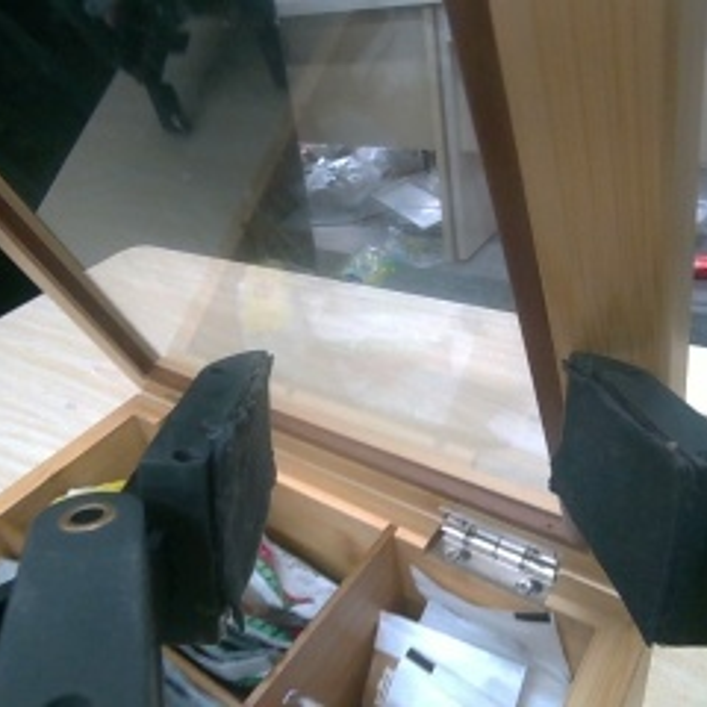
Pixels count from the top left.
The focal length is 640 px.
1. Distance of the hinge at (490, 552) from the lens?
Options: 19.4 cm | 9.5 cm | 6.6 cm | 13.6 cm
19.4 cm
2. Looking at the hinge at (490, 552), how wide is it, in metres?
0.015 m.
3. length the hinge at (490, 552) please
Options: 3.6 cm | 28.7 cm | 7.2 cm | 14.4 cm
3.6 cm
